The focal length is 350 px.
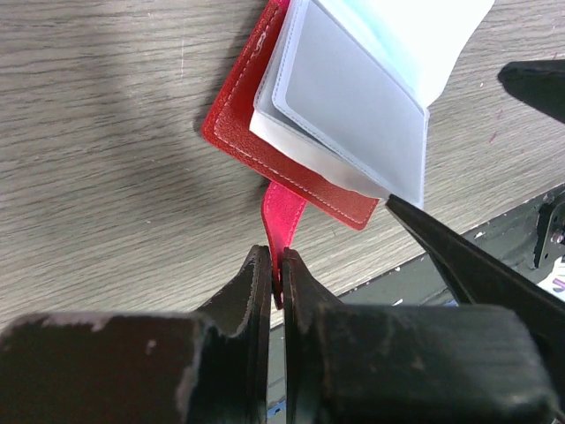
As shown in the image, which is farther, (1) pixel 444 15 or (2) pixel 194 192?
(1) pixel 444 15

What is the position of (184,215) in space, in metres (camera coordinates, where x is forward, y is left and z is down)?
(0.146, 0.042, 0.000)

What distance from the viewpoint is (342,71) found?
13.8 cm

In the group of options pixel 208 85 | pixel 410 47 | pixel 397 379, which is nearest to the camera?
pixel 397 379

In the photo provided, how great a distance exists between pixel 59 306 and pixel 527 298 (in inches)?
6.30

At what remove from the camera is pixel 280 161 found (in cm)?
14.9

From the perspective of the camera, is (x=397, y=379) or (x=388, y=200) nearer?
(x=397, y=379)

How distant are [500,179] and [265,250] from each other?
218 millimetres

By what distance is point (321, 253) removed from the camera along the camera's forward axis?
0.193 meters

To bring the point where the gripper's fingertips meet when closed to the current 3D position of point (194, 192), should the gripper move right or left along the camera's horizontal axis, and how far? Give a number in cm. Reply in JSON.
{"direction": "left", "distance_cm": 3.4}

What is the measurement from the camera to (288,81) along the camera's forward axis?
11.6 centimetres

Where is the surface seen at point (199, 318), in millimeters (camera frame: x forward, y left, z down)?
(34, 8, 10)

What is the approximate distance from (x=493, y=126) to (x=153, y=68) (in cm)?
22.0

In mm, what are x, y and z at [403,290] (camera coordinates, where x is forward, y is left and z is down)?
(245, -85, 54)

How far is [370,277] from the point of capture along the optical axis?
22.2cm

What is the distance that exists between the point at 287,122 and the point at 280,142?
0.037 ft

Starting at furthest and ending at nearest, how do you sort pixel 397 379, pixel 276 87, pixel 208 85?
1. pixel 208 85
2. pixel 276 87
3. pixel 397 379

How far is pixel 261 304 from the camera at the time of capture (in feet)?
0.278

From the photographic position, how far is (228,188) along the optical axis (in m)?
0.152

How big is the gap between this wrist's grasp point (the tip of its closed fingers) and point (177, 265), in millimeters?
43

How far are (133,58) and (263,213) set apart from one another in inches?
3.05

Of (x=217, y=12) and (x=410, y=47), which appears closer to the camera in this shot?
(x=217, y=12)

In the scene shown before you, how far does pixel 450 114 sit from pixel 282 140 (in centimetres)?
13.5

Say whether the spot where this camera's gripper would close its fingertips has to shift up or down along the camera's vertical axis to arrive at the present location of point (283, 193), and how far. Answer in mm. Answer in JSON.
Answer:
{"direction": "up", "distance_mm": 28}

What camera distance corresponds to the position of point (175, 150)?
0.443 feet

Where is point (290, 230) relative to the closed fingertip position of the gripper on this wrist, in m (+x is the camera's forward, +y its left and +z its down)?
(0.009, -0.006, -0.011)

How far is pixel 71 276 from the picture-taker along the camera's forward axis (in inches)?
5.16
